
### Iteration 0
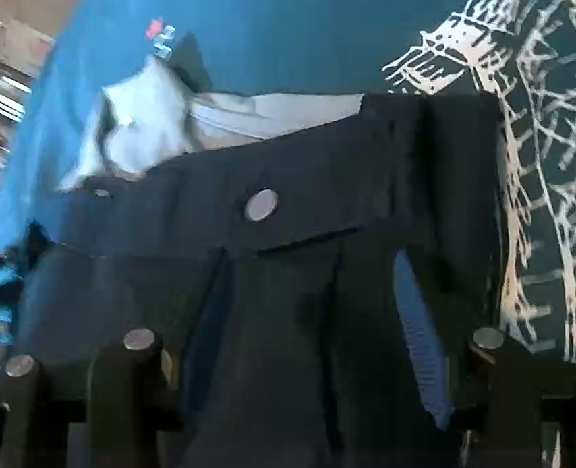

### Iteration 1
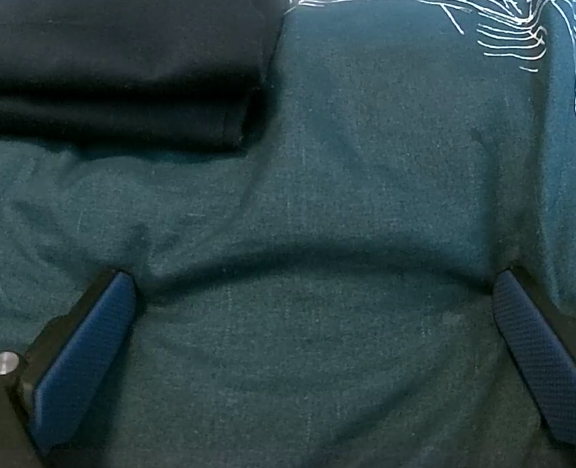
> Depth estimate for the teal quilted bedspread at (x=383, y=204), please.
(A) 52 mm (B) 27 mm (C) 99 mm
C
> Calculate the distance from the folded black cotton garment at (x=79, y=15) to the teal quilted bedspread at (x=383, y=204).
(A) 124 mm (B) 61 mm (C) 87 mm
A
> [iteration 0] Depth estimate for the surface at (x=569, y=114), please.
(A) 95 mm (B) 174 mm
A
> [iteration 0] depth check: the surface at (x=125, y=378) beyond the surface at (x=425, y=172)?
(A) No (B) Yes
A
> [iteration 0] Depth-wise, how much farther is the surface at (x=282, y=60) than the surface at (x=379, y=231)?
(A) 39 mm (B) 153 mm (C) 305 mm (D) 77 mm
D
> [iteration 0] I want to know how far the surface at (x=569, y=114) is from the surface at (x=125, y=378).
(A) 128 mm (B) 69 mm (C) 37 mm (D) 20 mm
A
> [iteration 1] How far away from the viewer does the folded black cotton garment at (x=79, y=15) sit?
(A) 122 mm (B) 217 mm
A
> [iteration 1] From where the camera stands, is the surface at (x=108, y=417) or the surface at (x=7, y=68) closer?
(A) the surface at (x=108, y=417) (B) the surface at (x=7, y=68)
A
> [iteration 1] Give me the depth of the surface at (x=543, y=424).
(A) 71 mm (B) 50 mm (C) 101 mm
A
